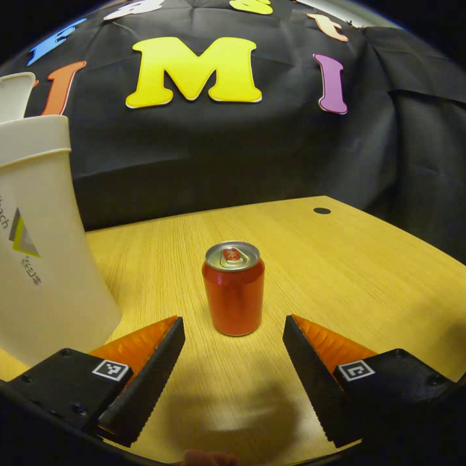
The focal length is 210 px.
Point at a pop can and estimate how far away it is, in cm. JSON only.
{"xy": [234, 288], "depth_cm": 17.2}
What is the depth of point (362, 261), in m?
0.322
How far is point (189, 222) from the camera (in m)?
0.495
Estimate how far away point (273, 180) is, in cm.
56.1
